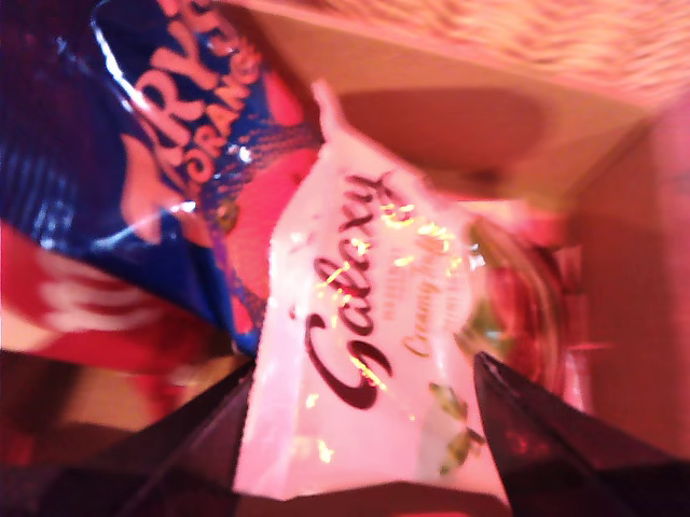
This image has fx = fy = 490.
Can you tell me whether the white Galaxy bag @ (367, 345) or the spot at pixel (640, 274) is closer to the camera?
the white Galaxy bag @ (367, 345)
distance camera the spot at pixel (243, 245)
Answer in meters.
about 0.13 meters
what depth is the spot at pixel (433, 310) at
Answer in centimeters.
about 15 centimeters
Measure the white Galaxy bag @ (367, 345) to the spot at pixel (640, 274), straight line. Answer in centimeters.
about 11 centimeters
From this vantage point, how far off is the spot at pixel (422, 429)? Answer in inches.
about 5 inches
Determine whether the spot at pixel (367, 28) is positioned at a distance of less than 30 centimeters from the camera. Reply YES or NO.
YES
